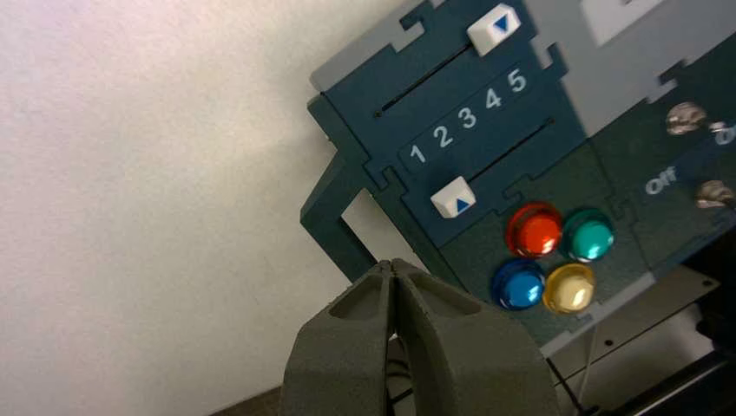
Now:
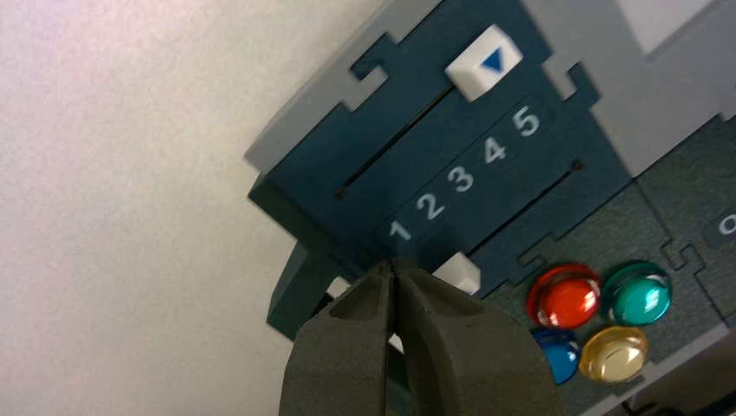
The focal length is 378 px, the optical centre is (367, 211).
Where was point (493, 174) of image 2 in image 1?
[490, 118]
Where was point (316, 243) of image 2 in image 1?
[352, 155]
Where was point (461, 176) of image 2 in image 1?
[467, 115]
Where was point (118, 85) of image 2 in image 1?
[183, 32]
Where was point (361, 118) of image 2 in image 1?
[402, 58]
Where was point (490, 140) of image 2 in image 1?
[491, 91]
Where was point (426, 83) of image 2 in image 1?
[452, 38]
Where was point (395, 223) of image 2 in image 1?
[415, 146]
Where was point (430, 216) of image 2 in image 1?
[442, 144]
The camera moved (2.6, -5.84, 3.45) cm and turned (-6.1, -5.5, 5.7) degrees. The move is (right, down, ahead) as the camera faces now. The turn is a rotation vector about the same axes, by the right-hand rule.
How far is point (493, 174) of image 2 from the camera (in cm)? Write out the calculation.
Match in image 1: (490, 118)
Lens distortion: small
With the camera's turn undone = (490, 118) rotated by (6.1, 5.5, -5.7) degrees = (524, 55)
Disparity in y = 55 - 174 = -119 px
Pixels from centre = 55 - 211 = -156 px
Depth = (focal length * move down - pixels from centre * move ahead) / disparity = (378 * (-5.84) - (-156) * 3.45) / (-119) = (-2207.52 - (-538.2)) / (-119) = -1669.32 / (-119) = 14.0 cm
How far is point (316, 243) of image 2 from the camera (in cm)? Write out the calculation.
Match in image 1: (352, 155)
Lens distortion: small
With the camera's turn undone = (352, 155) rotated by (6.1, 5.5, -5.7) degrees = (381, 113)
Disparity in y = 113 - 243 = -130 px
Pixels from centre = 113 - 211 = -98 px
Depth = (focal length * move down - pixels from centre * move ahead) / disparity = (378 * (-5.84) - (-98) * 3.45) / (-130) = (-2207.52 - (-338.1)) / (-130) = -1869.42 / (-130) = 14.4 cm
